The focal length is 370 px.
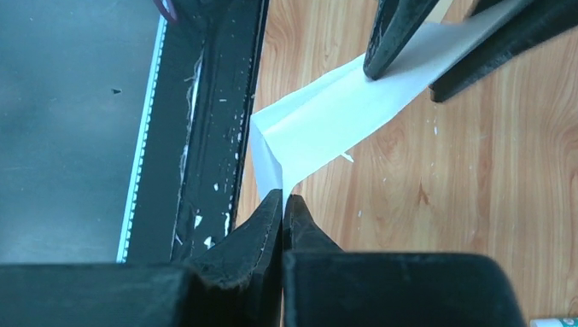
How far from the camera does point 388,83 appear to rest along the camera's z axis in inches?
5.63

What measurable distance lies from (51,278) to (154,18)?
508 mm

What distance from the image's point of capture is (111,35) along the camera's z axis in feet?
1.58

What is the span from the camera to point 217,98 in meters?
0.45

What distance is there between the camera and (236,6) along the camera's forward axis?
46.0 cm

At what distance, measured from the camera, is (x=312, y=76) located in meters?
0.43

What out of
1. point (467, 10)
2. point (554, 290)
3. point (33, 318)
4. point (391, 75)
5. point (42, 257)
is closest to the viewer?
point (33, 318)

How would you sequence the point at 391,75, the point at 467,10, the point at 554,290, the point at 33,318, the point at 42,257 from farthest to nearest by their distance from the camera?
the point at 42,257 > the point at 467,10 > the point at 554,290 > the point at 391,75 > the point at 33,318

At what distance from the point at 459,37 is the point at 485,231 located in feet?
1.00

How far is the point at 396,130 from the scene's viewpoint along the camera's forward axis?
408mm

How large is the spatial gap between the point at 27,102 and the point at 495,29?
21.72 inches

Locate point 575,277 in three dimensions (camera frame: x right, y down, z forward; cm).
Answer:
(28.8, 11.5, 35.7)

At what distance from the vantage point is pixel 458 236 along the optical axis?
38.1 cm

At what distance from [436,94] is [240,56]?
1.104ft

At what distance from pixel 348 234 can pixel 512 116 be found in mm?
221

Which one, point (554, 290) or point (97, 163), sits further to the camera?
point (97, 163)

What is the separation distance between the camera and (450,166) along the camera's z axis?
15.46 inches

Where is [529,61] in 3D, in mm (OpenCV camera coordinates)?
(270, -115, 396)

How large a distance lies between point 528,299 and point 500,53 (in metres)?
0.34

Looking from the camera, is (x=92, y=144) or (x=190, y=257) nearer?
(x=190, y=257)

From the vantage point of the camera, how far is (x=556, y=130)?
0.38m

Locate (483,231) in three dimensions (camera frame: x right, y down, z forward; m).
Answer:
(0.205, 0.072, 0.377)

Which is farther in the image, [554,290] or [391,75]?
[554,290]
